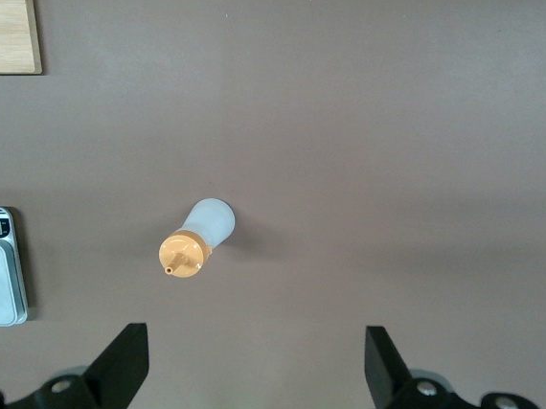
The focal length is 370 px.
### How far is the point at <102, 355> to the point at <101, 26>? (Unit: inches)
21.2 inches.

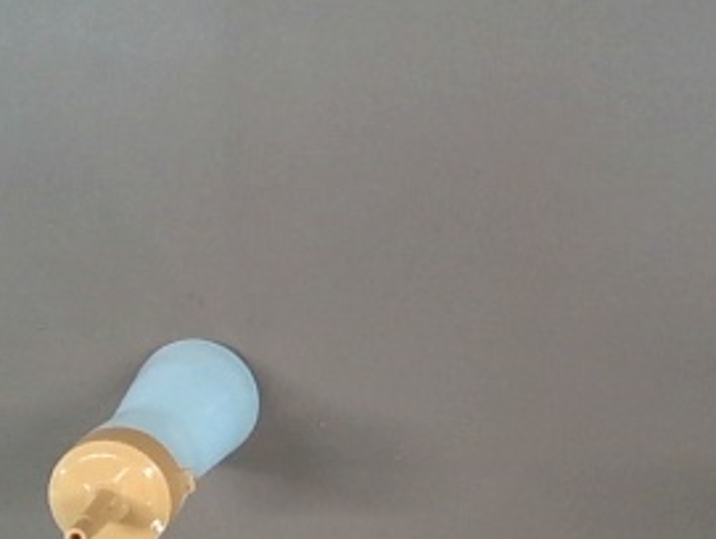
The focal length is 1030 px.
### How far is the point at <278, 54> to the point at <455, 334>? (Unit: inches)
7.0 inches.

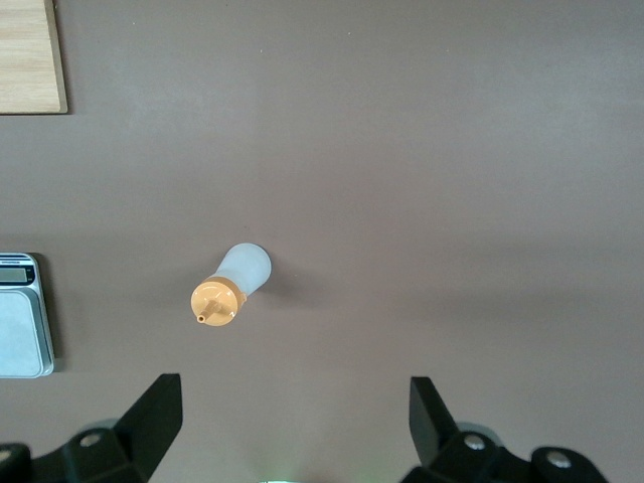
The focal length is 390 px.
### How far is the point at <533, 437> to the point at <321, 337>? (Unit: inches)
15.1 inches.

